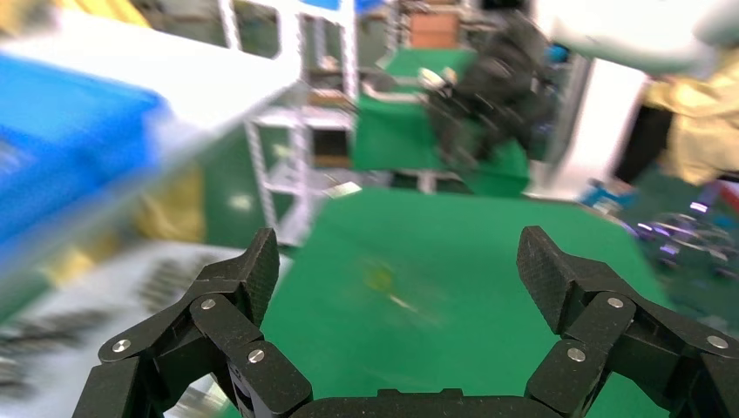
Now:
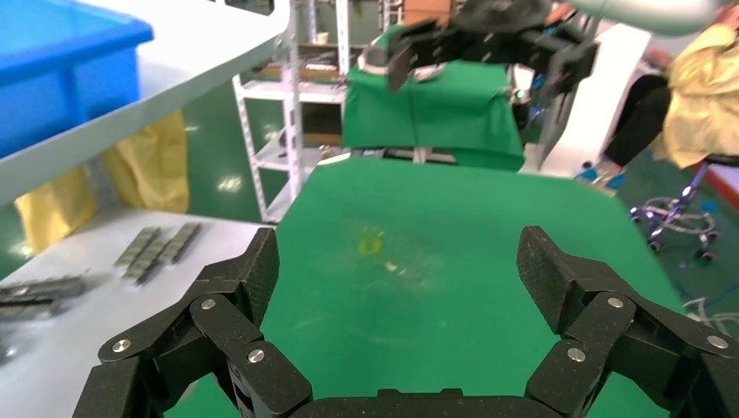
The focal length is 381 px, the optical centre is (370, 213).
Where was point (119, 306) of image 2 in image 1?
hidden
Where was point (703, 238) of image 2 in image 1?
[718, 254]
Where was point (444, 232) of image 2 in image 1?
[451, 265]
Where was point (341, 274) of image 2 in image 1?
[351, 309]
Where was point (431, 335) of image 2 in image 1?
[440, 372]
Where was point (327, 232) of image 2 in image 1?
[337, 265]
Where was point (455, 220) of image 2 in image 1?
[462, 252]
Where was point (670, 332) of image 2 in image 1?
on the gripper
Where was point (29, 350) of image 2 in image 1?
[52, 384]
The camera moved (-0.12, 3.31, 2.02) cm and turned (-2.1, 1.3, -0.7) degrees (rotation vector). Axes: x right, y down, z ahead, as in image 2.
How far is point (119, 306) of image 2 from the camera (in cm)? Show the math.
In image 1: hidden, so can't triangulate
Depth by eye ≈ 61.9 cm
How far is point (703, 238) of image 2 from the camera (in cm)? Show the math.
In image 1: (718, 254)
Lens distortion: small
Without the rotation = (718, 254) rotated by (2.1, -1.3, 0.7) degrees = (701, 243)
Disparity in y = 243 - 238 = 5 px, too small to triangulate
Depth by eye ≈ 193.6 cm
